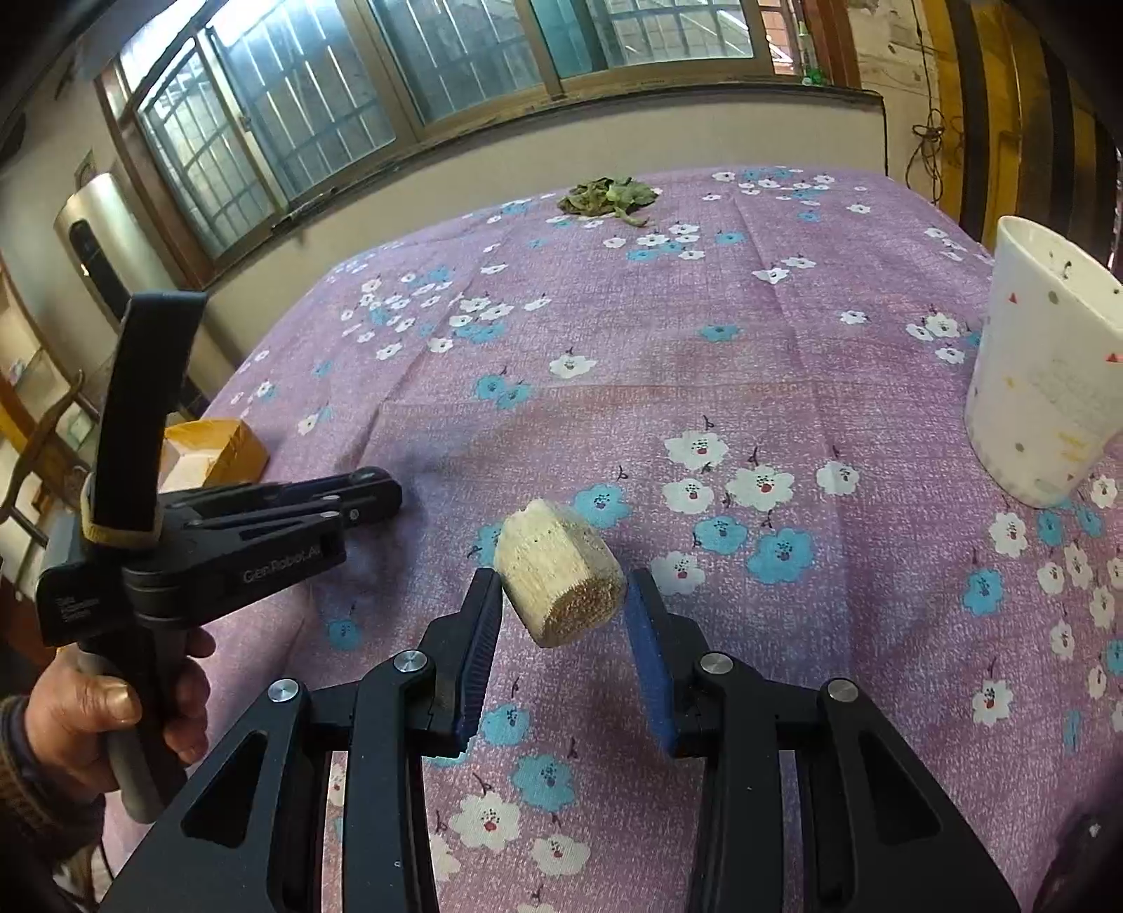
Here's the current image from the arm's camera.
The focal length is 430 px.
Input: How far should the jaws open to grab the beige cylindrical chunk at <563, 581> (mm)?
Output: The beige cylindrical chunk at <563, 581>: about 30 mm.
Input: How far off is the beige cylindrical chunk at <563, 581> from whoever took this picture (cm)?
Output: About 10.5 cm.
